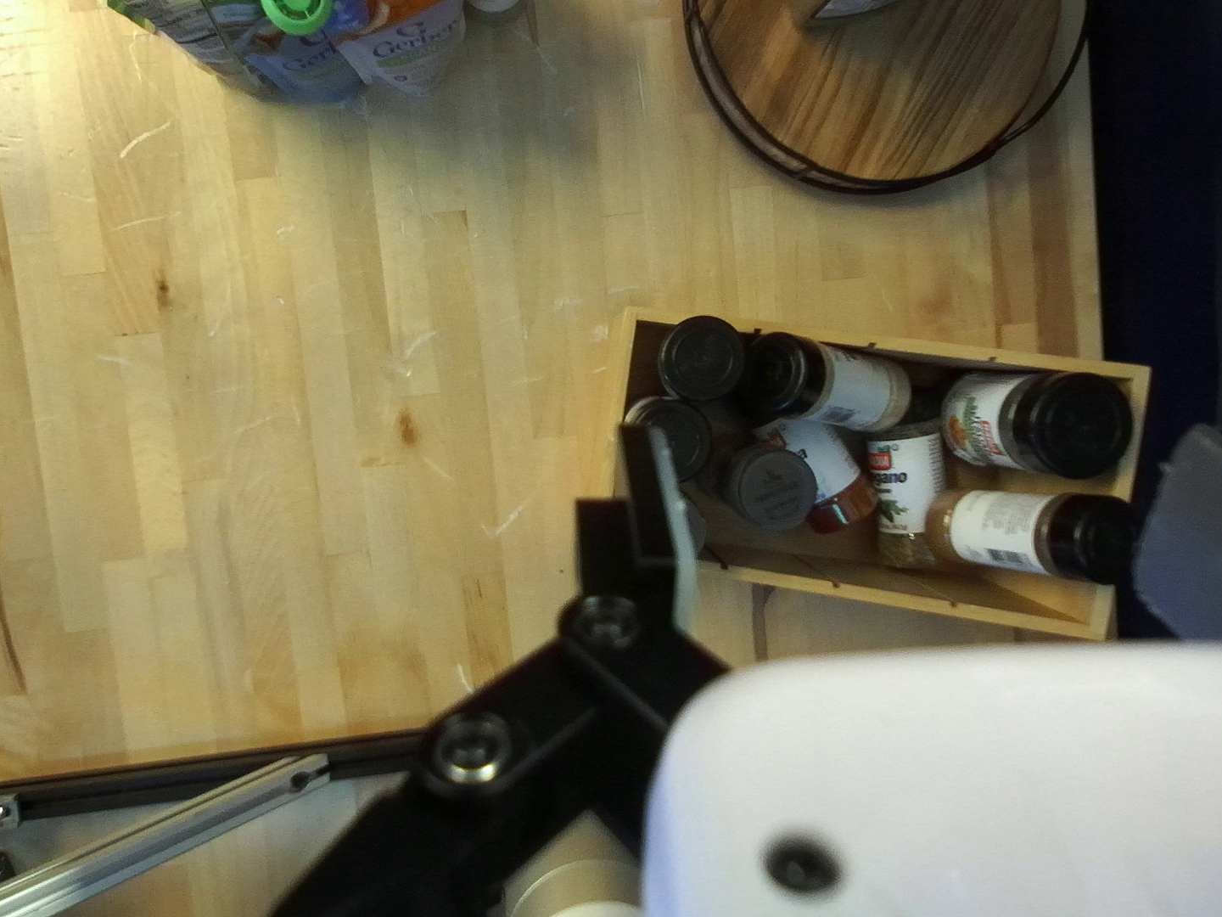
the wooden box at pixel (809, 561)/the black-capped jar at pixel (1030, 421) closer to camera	black-capped jar
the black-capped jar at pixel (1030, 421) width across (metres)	0.052
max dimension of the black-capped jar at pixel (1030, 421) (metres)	0.100
